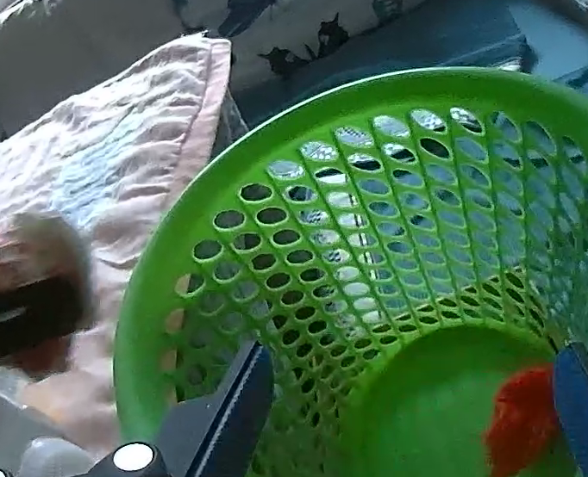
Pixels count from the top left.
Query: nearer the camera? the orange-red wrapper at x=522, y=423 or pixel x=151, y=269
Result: Pixel x=151, y=269 is nearer the lens.
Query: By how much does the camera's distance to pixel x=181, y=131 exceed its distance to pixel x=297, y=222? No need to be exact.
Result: About 7 centimeters further away.
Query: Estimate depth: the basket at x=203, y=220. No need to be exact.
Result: 30 centimeters, roughly.
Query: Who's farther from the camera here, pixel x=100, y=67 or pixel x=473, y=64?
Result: Pixel x=100, y=67, it's more distant.
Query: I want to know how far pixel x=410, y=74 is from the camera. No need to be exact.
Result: 29 centimeters from the camera.
